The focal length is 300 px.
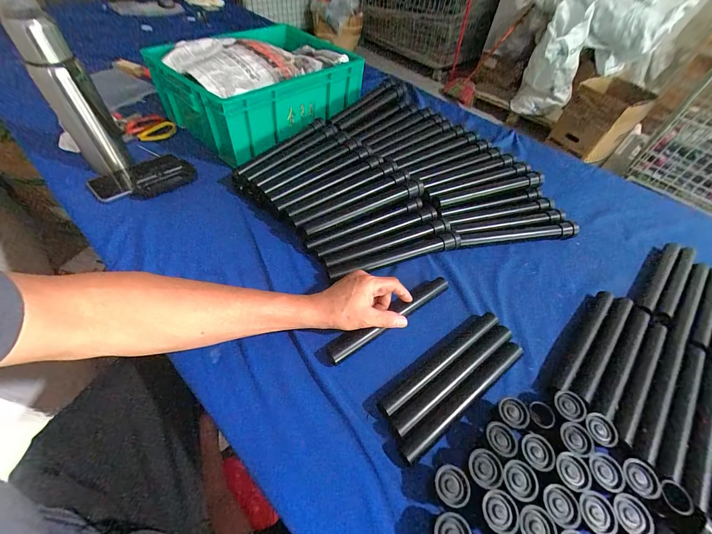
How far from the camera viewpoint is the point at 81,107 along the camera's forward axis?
1.601 ft

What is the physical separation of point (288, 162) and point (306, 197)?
11.3cm

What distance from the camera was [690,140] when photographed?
1.55 meters

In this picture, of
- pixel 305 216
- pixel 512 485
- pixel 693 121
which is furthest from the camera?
pixel 693 121

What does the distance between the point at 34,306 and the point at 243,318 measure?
172 mm

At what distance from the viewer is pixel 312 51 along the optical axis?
0.71 m

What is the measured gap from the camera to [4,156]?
2.834 feet

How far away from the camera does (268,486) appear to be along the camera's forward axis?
12.91 inches

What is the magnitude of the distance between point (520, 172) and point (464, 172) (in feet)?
0.39

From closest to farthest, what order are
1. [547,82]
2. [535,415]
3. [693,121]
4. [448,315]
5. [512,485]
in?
1. [512,485]
2. [535,415]
3. [448,315]
4. [693,121]
5. [547,82]

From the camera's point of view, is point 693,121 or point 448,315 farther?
point 693,121

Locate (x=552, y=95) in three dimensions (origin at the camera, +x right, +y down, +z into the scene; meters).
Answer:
(1.380, -1.203, 2.123)

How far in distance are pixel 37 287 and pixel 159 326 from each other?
9.6 centimetres

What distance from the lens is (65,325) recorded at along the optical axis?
0.25m

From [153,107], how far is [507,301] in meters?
0.96

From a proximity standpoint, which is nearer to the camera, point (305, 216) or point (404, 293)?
point (404, 293)

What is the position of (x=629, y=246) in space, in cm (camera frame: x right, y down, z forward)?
(54.4, -4.0, 60.1)

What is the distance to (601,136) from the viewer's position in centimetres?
164.6

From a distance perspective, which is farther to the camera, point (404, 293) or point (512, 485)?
point (404, 293)

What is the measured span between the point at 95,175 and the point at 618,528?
910 millimetres

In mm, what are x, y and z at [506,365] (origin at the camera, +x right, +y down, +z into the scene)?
(204, 134, 410)

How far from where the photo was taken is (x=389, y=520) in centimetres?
31.4

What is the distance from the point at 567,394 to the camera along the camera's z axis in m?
0.38
